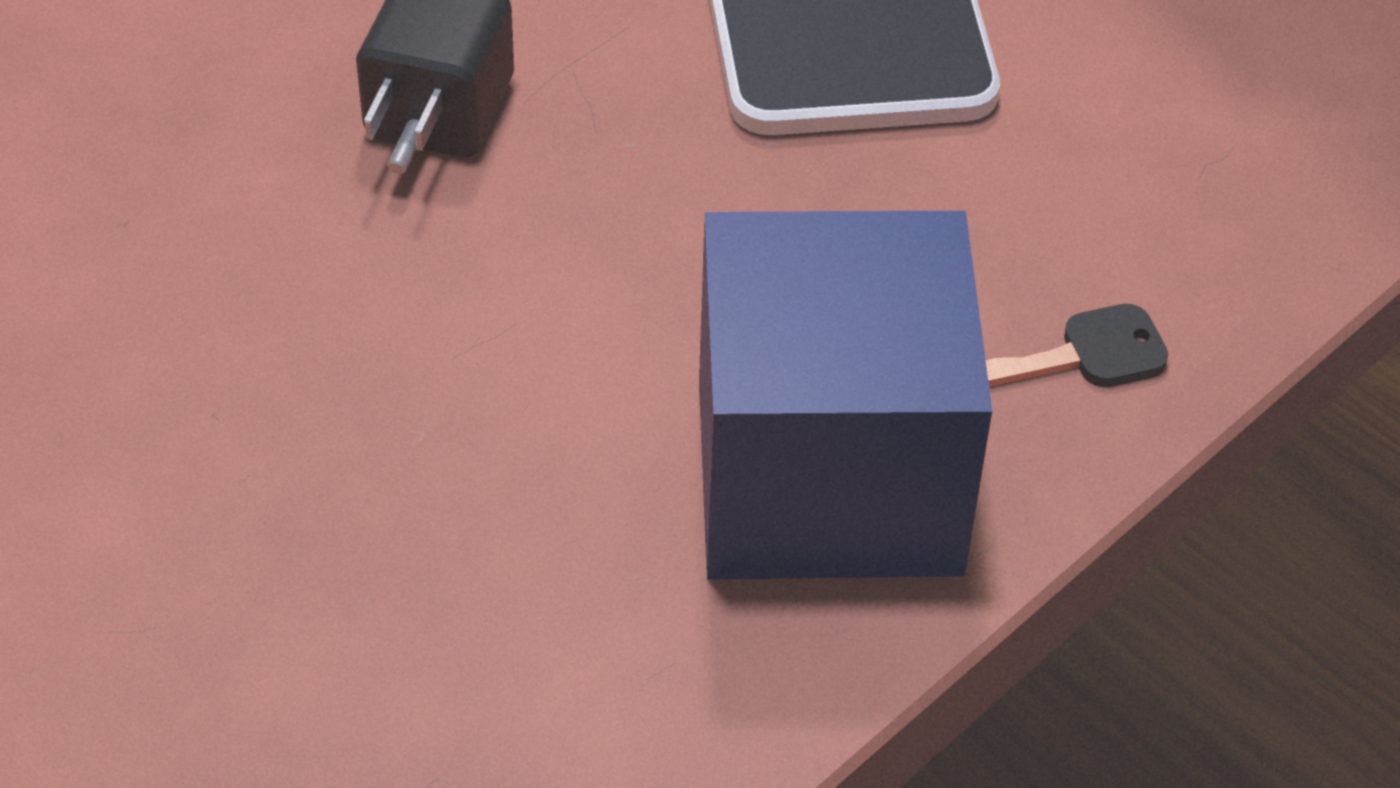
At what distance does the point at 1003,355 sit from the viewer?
620 millimetres

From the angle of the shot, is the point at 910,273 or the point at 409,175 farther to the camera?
the point at 409,175

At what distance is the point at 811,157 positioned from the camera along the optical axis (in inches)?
26.03

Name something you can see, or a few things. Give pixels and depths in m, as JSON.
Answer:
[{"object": "cube", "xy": [840, 394], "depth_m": 0.537}, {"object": "key", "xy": [1095, 350], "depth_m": 0.617}]

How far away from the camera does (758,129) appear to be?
663 mm

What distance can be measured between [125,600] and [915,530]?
17.1 centimetres

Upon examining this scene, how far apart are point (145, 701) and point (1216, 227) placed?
0.923ft

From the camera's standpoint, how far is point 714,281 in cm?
55.6

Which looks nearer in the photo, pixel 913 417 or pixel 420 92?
pixel 913 417

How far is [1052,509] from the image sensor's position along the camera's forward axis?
1.939 feet

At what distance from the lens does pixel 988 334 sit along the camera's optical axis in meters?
0.624

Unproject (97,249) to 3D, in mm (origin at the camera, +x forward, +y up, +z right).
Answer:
(635, 35, -145)

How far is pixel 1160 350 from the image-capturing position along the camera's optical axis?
2.026 ft

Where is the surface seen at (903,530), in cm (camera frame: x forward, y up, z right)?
(56.5, -2.9, 4.4)

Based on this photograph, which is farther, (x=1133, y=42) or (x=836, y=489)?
(x=1133, y=42)

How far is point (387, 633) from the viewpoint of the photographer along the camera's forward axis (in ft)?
1.855

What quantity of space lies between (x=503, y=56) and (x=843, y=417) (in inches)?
6.72

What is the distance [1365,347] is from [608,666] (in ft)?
0.693
